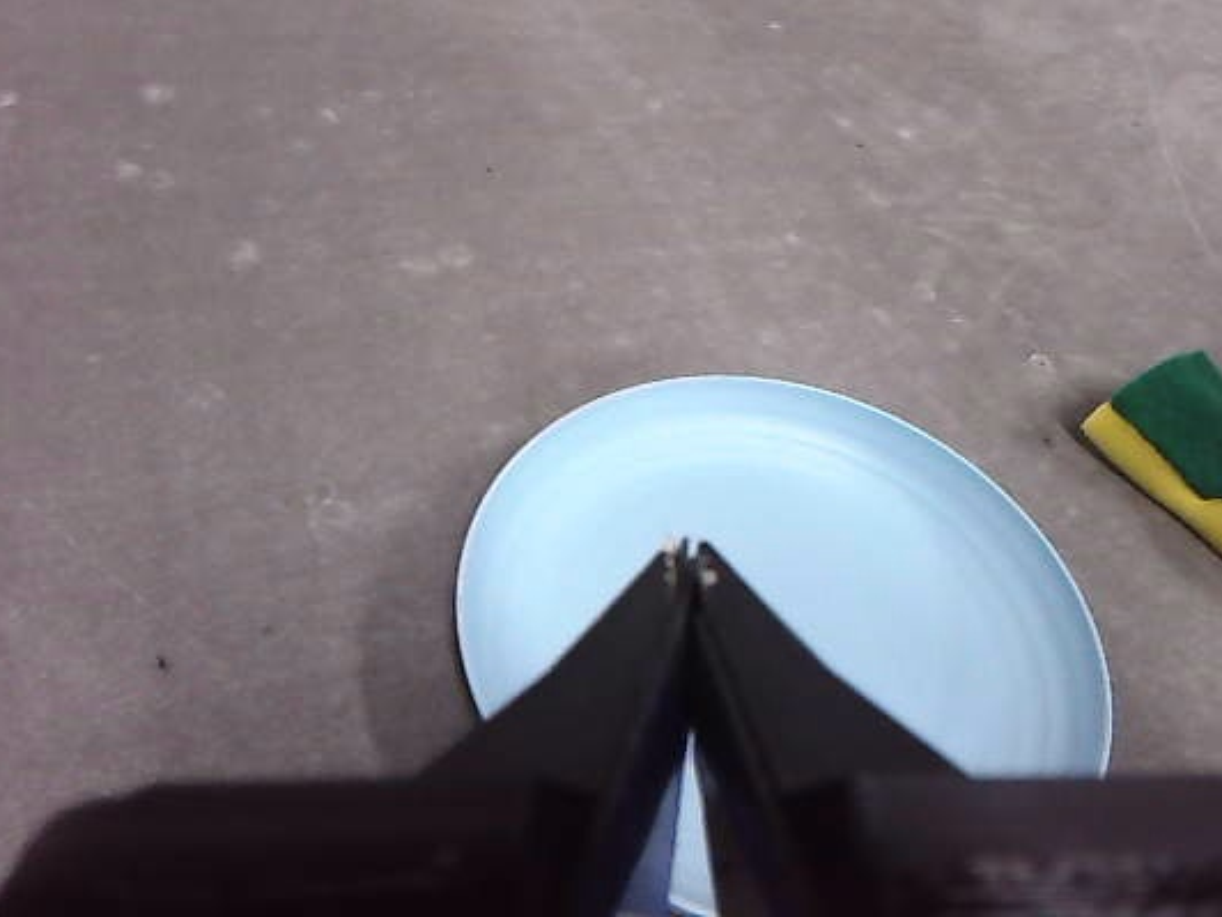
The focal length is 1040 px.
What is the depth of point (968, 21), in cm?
82.1
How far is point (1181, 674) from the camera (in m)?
0.366
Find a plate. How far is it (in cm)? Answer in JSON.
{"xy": [867, 532], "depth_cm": 37.8}
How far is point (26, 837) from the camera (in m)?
0.256
